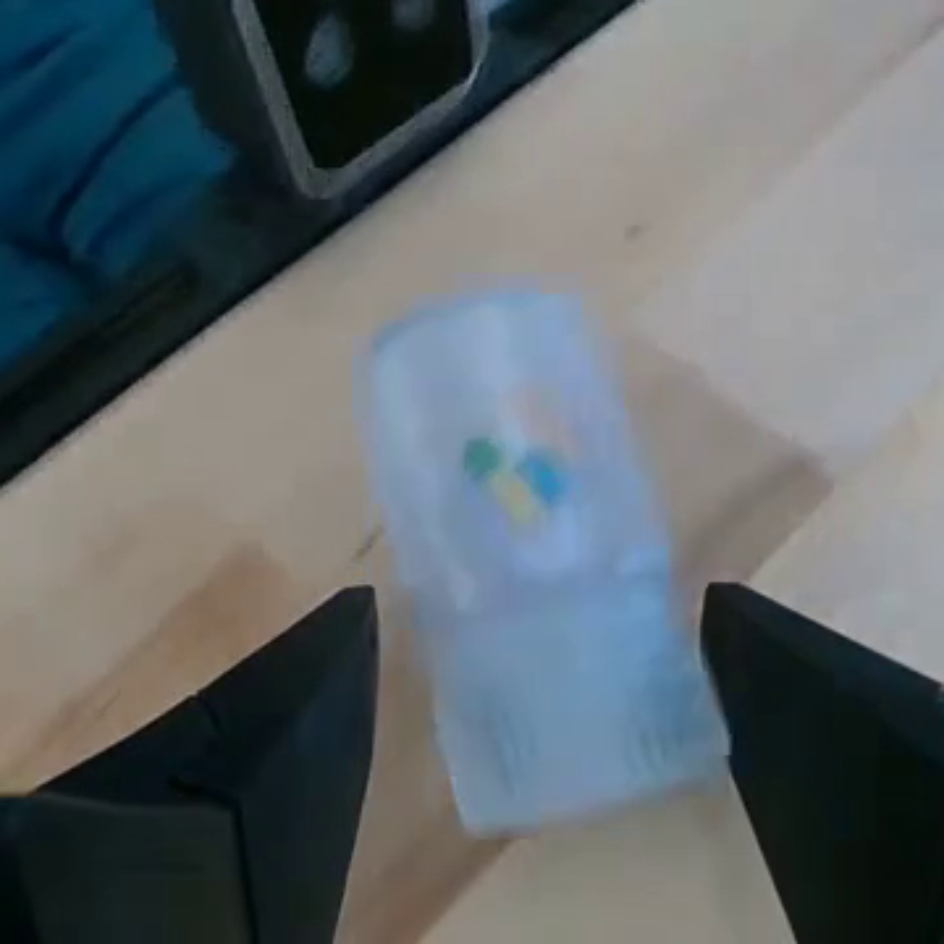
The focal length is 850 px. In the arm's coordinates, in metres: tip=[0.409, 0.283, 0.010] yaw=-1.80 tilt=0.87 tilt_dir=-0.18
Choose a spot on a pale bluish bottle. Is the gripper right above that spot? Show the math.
Pale bluish bottle: at (520, 565)
Where the gripper would land: (555, 616)
Offset right in the image ≈ -0.005 m
Offset up in the image ≈ 0.003 m
Image right, in the arm's axes = (cos(yaw), sin(yaw)) = (cos(-1.80), sin(-1.80)) = (-0.227, -0.974)
Image up, in the arm's axes = (-sin(yaw), cos(yaw)) = (0.974, -0.227)
Move = offset right × image right + offset up × image up = -0.005 × (-0.227, -0.974) + 0.003 × (0.974, -0.227) = (0.004, 0.004) m
Goal = tip + move = (0.409, 0.283) + (0.004, 0.004) = (0.413, 0.287) m
Length of the move = √(0.004² + 0.004²) = 0.006 m
Lined up (within 0.02 m)? 0.006 < 0.02, so yes
